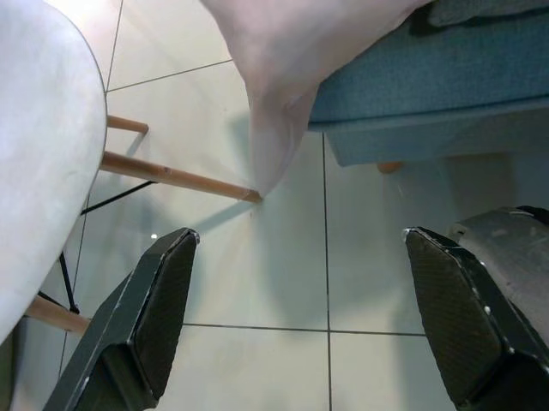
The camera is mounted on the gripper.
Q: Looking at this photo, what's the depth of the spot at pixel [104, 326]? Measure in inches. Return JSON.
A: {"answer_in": 2.7}
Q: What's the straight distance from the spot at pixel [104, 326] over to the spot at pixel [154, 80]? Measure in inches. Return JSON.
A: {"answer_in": 35.9}
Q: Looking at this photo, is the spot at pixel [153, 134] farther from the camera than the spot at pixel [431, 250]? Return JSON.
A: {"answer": true}
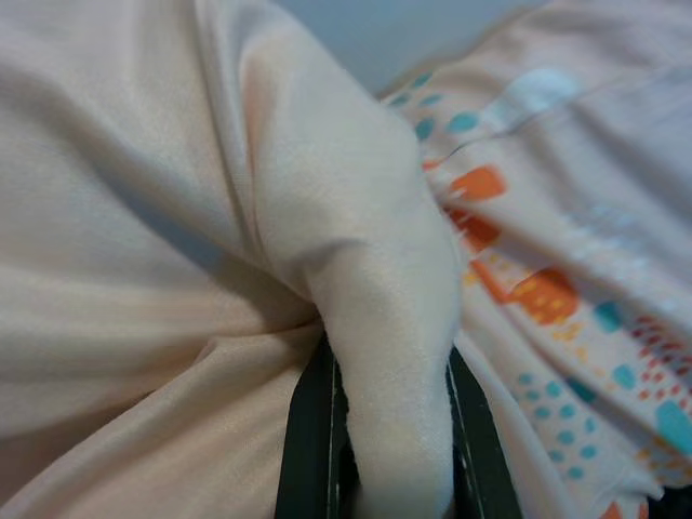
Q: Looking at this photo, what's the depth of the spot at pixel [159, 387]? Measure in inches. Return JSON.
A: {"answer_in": 4.1}
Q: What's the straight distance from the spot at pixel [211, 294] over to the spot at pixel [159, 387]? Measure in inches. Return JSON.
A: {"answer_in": 1.0}
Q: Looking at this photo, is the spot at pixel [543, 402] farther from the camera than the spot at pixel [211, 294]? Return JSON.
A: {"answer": true}
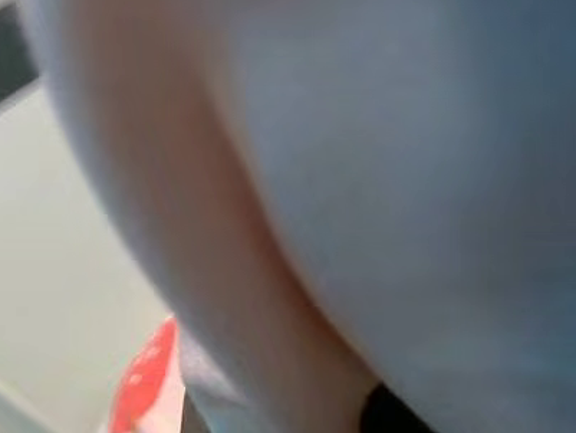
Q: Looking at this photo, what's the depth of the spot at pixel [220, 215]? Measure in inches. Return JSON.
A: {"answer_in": 2.6}
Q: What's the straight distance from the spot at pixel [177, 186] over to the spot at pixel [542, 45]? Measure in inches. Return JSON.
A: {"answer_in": 1.9}
